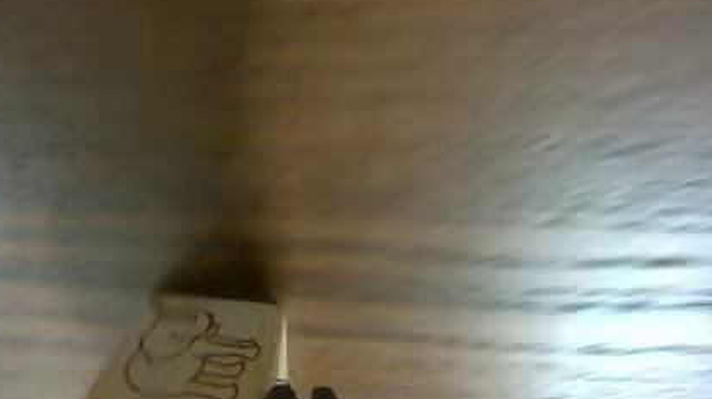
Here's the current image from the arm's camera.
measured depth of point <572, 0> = 87 mm.
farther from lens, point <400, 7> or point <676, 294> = Point <676, 294>.
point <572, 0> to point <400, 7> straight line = 25 mm.
